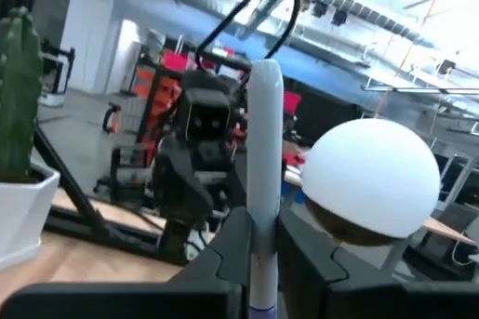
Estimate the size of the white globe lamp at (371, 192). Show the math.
Real size: about 18.2 cm
Edge pixels: (371, 119), (371, 245)
Apparent size = 245 - 119 = 126 px
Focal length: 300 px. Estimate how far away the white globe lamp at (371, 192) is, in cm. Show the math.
Distance = focal length * real size / apparent size = 300 * 18.2 / 126 = 43.3 cm
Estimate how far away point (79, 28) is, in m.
4.91
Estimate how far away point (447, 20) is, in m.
3.63
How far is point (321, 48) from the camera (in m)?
4.65
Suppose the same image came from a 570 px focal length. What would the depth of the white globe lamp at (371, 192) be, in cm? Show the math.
Distance = focal length * real size / apparent size = 570 * 18.2 / 126 = 82.3 cm
